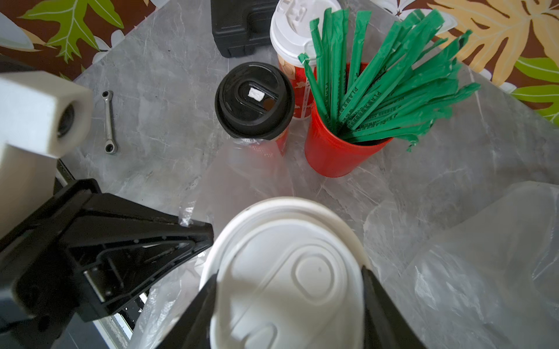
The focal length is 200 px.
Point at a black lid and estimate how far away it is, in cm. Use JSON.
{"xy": [254, 99], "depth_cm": 20.6}
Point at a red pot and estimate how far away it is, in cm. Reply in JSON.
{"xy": [336, 151], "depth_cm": 24.7}
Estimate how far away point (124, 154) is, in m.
0.397
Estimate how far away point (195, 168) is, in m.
0.383
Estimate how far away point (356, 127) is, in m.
0.274
